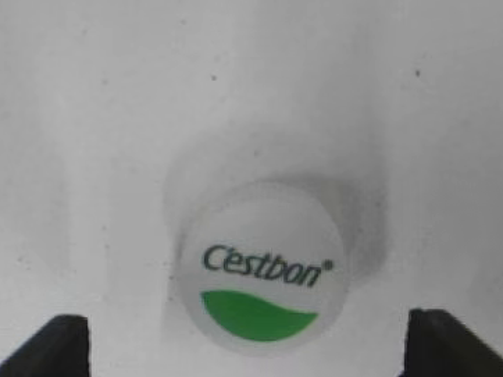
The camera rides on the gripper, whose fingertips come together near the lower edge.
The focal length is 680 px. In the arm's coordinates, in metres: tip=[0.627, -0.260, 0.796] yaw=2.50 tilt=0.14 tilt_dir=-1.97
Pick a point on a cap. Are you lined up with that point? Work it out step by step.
Cap: at (256, 265)
Spot straight below the gripper: (251, 365)
Gap right in the picture ~ 0.001 m
Gap up in the picture ~ 0.020 m
Picture right, in the arm's axes = (cos(yaw), sin(yaw)) = (cos(2.50), sin(2.50)) = (-0.801, 0.598)
Picture up, in the arm's axes = (-sin(yaw), cos(yaw)) = (-0.598, -0.801)
Move = gap right * picture right + gap up * picture up = 0.001 * (-0.801, 0.598) + 0.020 * (-0.598, -0.801) = (-0.013, -0.015) m
New position = tip + move = (0.627, -0.260) + (-0.013, -0.015) = (0.614, -0.275) m
Length of the move = sqrt((-0.013)**2 + (-0.015)**2) = 0.01985 m
Lined up (within 0.02 m)? 0.01985 < 0.02, so yes
